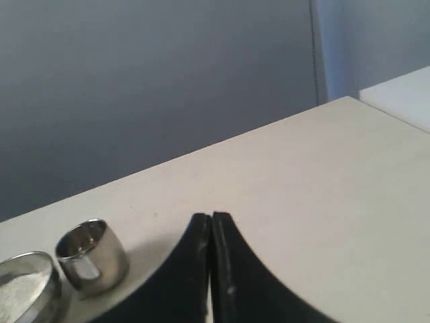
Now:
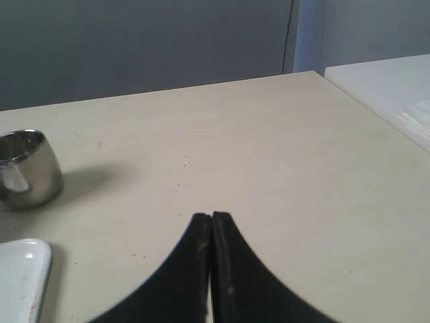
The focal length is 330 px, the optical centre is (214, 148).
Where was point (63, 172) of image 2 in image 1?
[126, 251]
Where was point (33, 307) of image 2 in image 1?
out of view
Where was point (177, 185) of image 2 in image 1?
hidden
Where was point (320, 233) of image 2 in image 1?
[389, 279]
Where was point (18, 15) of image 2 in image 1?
[68, 109]
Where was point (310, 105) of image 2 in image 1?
[351, 134]
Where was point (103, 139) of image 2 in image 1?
[157, 210]
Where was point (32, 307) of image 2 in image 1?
out of view
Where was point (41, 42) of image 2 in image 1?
[91, 127]
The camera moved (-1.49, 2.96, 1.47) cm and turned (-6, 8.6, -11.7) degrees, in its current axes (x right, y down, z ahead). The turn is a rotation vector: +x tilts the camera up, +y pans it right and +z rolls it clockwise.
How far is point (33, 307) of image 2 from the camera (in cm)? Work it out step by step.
Same point in image 1: out of view, so can't triangulate
Depth by eye ≈ 27.2 cm
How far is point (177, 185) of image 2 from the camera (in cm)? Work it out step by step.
Same point in image 1: hidden, so can't triangulate
Depth by eye ≈ 40.6 cm
